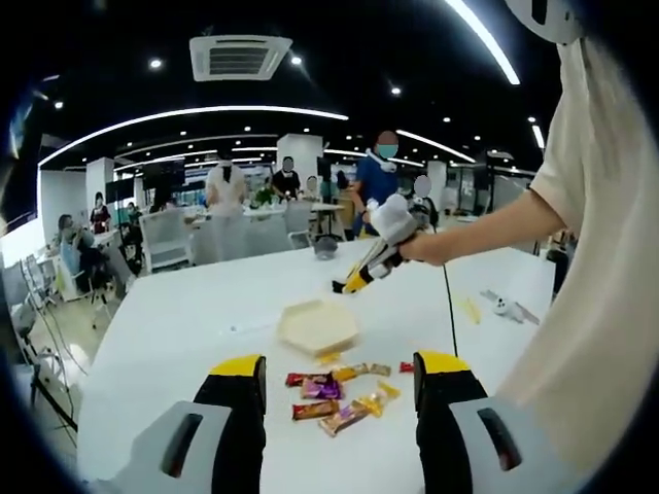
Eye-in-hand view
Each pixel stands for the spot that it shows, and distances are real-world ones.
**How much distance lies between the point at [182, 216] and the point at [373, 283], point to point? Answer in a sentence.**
The distance of the point at [182, 216] from the point at [373, 283] is about 6.0 ft.

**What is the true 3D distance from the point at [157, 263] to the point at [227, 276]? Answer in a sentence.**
The Euclidean distance from the point at [157, 263] to the point at [227, 276] measures 4.3 ft.

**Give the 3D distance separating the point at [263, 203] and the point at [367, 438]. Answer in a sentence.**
The estimated distance from the point at [367, 438] to the point at [263, 203] is 10.9 ft.

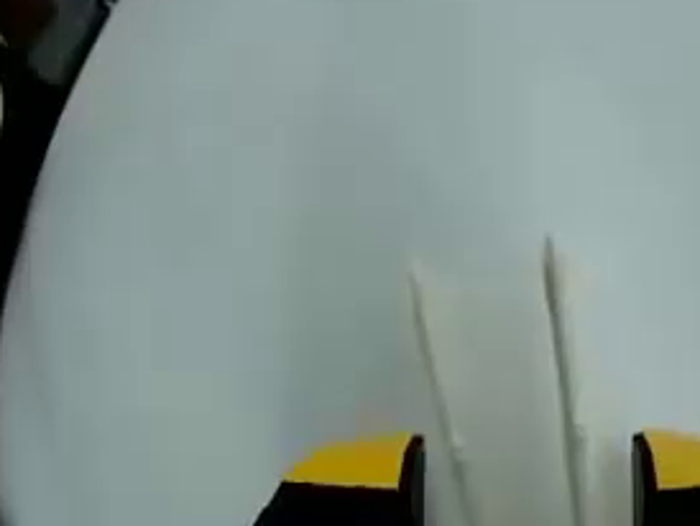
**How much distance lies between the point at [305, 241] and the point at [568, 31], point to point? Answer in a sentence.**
The distance of the point at [305, 241] from the point at [568, 31] is about 0.5 ft.

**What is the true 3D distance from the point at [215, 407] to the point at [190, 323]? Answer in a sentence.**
The Euclidean distance from the point at [215, 407] to the point at [190, 323] measures 0.1 ft.

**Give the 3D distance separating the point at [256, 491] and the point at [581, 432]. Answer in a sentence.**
The estimated distance from the point at [581, 432] to the point at [256, 491] is 0.3 ft.

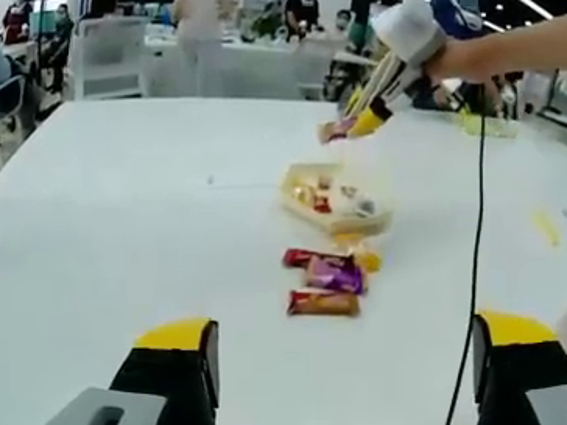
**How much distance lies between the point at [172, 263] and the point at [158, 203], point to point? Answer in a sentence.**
The distance of the point at [172, 263] from the point at [158, 203] is about 0.5 ft.

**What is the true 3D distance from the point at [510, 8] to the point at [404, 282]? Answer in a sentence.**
The Euclidean distance from the point at [510, 8] to the point at [404, 282] measures 20.5 ft.

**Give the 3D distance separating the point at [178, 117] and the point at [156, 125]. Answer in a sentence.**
The estimated distance from the point at [156, 125] to the point at [178, 117] is 0.3 ft.

